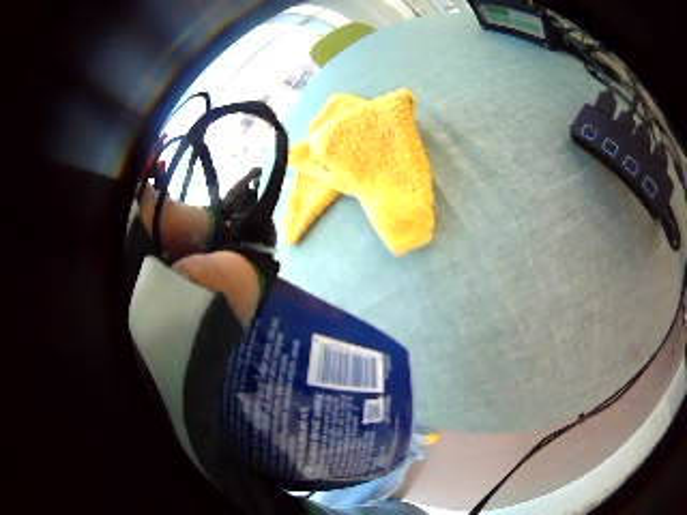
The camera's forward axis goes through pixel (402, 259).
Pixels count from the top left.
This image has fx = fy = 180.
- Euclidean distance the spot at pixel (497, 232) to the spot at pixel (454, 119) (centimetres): 11
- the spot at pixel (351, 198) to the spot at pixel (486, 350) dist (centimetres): 20
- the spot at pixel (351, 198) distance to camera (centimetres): 18
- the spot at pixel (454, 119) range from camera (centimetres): 12
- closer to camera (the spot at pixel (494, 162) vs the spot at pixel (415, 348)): spot at pixel (494, 162)
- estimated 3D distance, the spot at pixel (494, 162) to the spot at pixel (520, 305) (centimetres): 11
